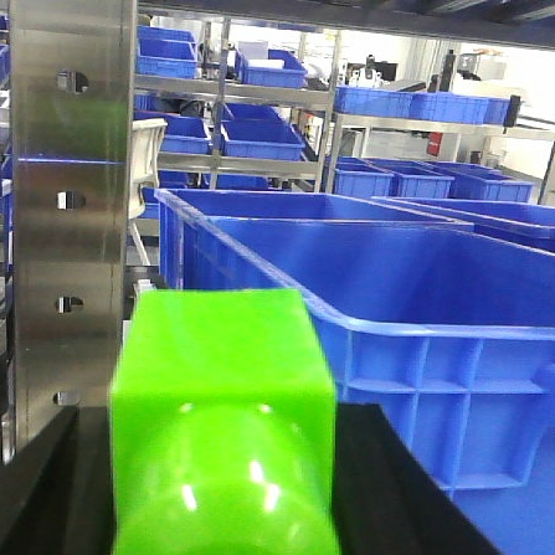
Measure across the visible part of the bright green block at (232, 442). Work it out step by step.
Actual span ≈ 3.2 cm
Endpoints: (113, 444), (333, 442)
Span in the image = √((333 - 113)² + (444 - 442)²) = 220 px
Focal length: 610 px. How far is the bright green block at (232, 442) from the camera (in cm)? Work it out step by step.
Distance from the camera = focal length · actual span / span in the image = 610 · 3.2 / 220 = 8.9 cm
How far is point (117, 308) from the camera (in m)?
0.281
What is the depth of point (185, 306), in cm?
11.3
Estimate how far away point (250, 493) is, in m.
0.073
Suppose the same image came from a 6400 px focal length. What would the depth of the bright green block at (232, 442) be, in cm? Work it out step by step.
Distance from the camera = focal length · actual span / span in the image = 6400 · 3.2 / 220 = 93.1 cm
